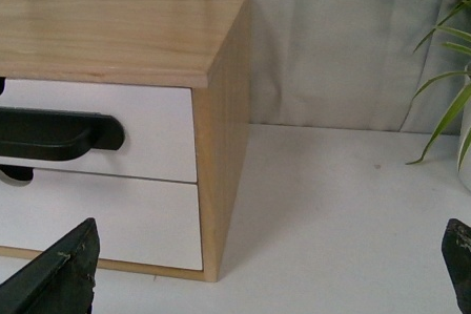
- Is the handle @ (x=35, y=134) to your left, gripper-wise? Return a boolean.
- True
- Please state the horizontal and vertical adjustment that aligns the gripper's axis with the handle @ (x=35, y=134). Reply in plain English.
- To line the gripper up with the handle @ (x=35, y=134) in its own frame, it should move 5.6 in left and 2.9 in down.
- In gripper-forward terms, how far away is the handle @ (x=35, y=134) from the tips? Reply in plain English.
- Measured along the approach axis, the fingertips are short of the handle @ (x=35, y=134) by 6.9 in.
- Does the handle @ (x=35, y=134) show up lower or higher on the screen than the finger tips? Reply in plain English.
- In the camera image, the handle @ (x=35, y=134) appears higher than the finger tips.
